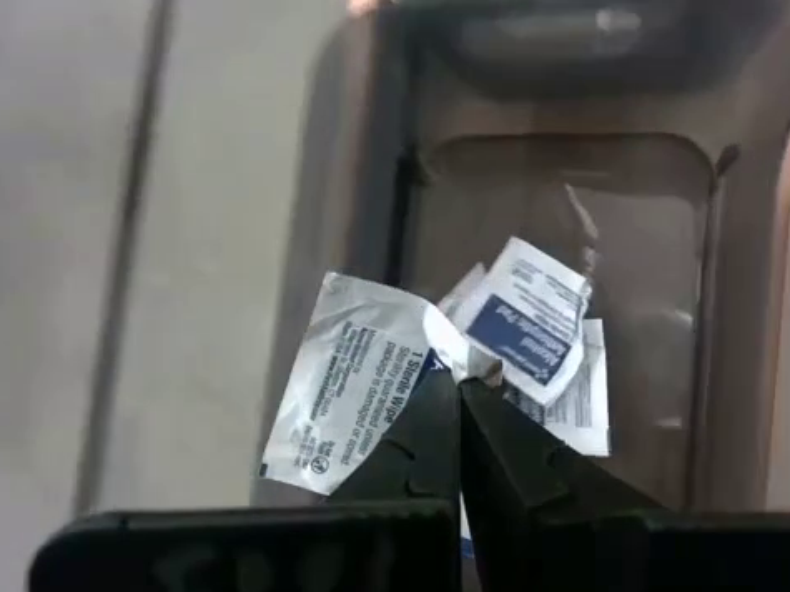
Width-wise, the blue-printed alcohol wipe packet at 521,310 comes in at 4.8 centimetres.
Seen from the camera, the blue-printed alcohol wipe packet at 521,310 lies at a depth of 20.8 centimetres.
